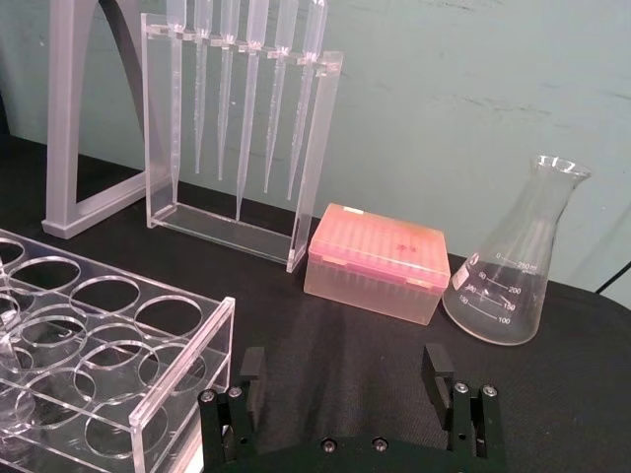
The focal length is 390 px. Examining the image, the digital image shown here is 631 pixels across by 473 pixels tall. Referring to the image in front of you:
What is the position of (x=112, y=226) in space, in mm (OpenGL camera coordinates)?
(-197, 11, -377)

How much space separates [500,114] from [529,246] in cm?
44.5

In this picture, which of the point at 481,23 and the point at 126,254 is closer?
the point at 126,254

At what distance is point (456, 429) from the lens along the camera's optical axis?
0.410 ft

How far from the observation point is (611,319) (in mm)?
394

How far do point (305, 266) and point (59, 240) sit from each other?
0.728 feet

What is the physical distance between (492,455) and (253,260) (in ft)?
0.924

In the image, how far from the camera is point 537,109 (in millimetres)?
640

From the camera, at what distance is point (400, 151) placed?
0.720 meters

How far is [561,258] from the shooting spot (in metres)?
0.752

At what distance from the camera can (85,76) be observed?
789 mm

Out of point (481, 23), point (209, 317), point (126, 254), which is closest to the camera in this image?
point (209, 317)

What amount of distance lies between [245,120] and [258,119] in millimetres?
429

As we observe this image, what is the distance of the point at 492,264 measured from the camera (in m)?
0.311

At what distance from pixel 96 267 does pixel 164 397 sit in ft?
0.279

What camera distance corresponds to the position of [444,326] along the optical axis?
1.105ft

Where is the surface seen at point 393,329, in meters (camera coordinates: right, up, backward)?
(0.065, -0.077, -0.321)

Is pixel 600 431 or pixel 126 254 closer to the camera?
pixel 600 431

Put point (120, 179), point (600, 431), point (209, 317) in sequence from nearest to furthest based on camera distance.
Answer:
1. point (209, 317)
2. point (600, 431)
3. point (120, 179)

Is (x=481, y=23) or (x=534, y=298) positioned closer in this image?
(x=534, y=298)

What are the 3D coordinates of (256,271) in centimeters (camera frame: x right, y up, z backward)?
(-5.3, -3.1, -35.6)

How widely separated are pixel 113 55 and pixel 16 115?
0.283 metres

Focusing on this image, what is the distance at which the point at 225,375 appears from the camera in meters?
0.227
